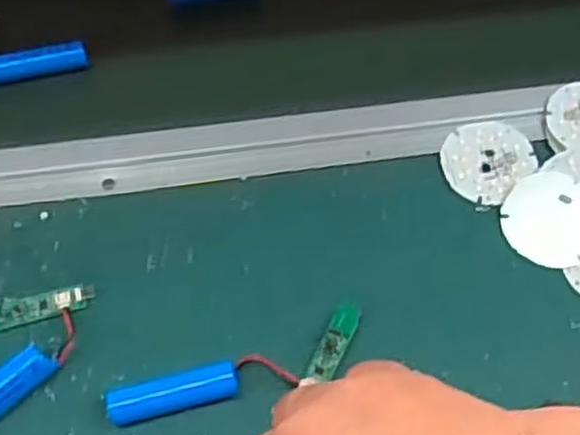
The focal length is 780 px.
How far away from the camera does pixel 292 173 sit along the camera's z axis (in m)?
0.496

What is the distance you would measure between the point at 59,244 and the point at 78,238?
1.1 centimetres

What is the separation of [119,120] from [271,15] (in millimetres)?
142

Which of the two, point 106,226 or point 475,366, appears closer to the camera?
point 475,366

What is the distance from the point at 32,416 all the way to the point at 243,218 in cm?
16.2

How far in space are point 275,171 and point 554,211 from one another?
176mm

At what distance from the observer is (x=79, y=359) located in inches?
17.05

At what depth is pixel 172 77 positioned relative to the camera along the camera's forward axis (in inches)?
23.12

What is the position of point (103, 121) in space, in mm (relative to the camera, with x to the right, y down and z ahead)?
(-138, -71, 583)

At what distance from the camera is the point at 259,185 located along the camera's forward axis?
1.611ft

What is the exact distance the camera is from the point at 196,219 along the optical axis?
0.479 meters

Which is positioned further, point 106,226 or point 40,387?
point 106,226

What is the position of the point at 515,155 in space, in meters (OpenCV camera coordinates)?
(0.146, -0.040, 0.495)

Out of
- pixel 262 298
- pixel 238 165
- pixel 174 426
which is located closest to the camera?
pixel 174 426

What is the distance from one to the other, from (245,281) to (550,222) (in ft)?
0.616

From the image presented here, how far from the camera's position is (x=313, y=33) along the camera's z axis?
0.639m

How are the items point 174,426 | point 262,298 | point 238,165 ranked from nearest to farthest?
point 174,426
point 262,298
point 238,165

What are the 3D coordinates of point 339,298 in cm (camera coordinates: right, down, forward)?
(2.8, 4.7, 44.5)

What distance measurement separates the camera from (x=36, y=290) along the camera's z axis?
45.3 centimetres

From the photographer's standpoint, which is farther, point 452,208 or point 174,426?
point 452,208

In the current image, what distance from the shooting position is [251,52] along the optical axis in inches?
23.80

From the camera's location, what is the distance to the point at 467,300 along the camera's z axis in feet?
1.455

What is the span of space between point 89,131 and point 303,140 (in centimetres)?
17.3
